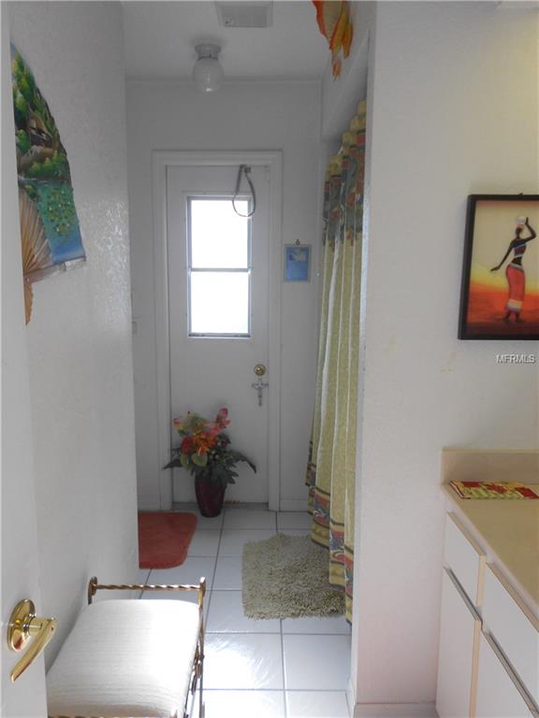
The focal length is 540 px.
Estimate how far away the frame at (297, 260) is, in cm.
306.6
